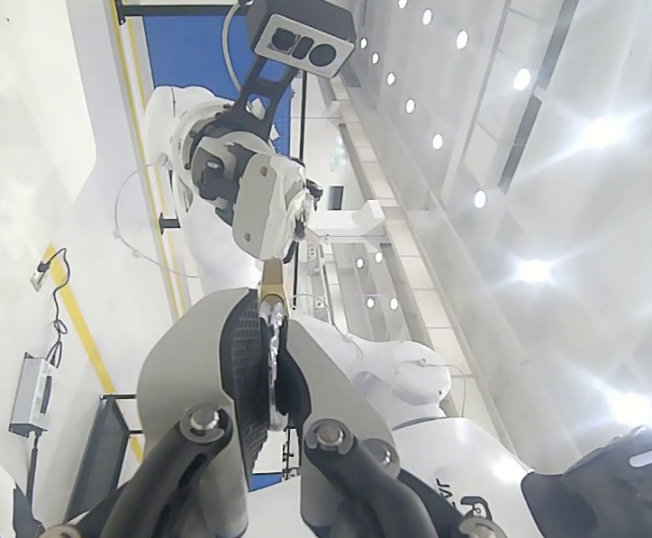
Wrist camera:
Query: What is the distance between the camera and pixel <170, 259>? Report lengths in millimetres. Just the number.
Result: 3784
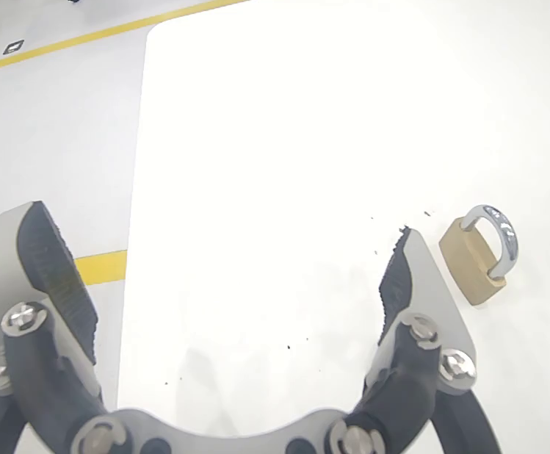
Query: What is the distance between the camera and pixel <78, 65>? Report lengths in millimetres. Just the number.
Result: 1653
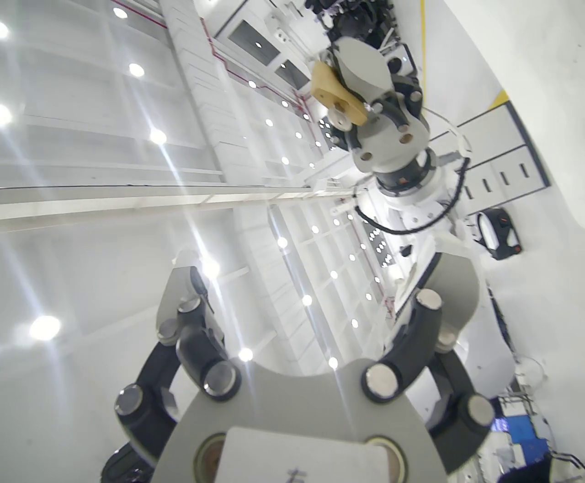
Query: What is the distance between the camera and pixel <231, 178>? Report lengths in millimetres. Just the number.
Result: 4098
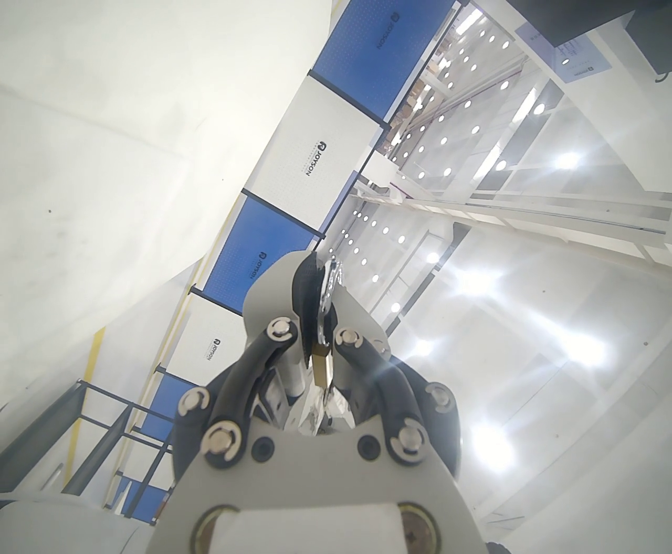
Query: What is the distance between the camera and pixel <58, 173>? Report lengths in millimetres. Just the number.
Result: 143
